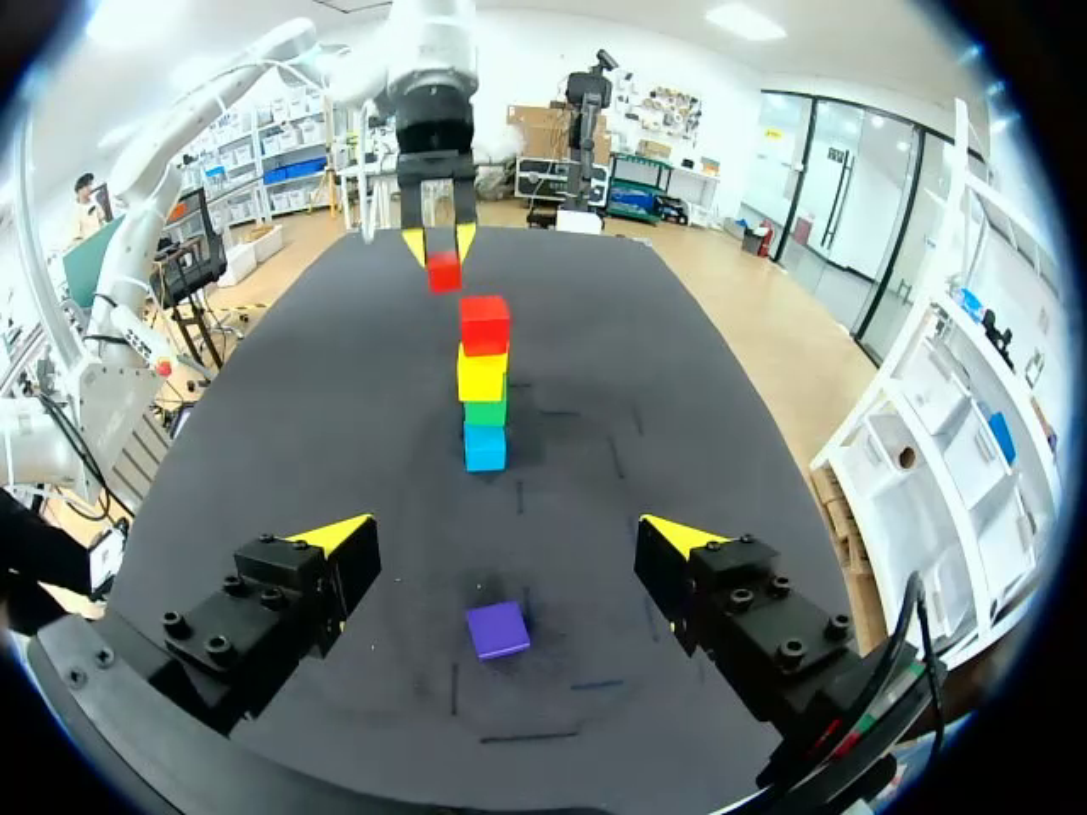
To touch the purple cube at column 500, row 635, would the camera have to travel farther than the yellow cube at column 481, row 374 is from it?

no

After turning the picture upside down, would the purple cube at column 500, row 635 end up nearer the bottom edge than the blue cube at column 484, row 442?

no

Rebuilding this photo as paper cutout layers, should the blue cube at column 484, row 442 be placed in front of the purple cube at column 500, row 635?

no

